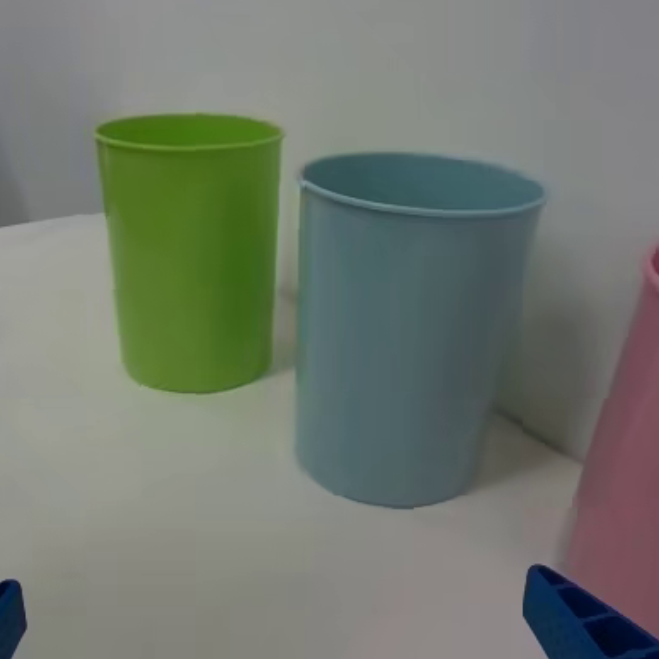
To reach the green bin located at (193, 249) from the image centre, should the gripper move towards or away from the image's left edge? -> towards
Looking at a transparency of this image from its reverse side, is the green bin located at (193, 249) to the left or right? -> right
